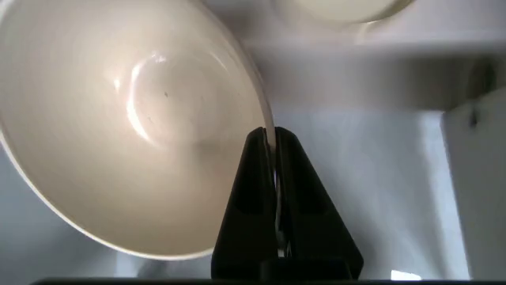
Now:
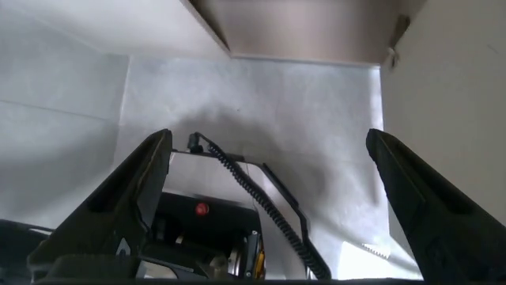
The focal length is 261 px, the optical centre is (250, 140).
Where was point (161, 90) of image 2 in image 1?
hidden
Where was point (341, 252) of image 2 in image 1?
out of view
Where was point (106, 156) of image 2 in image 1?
hidden
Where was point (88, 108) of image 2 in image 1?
hidden
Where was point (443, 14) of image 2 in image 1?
out of view
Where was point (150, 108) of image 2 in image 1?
hidden
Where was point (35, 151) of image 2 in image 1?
[30, 241]
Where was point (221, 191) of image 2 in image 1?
out of view
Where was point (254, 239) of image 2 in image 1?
out of view
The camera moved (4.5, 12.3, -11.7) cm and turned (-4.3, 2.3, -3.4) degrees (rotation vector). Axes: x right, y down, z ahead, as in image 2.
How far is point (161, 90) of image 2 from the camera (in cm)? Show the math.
In image 1: hidden, so can't triangulate
Depth by eye ≈ 90.3 cm
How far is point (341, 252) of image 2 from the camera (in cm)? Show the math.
In image 1: out of view, so can't triangulate
Depth by eye ≈ 73.7 cm
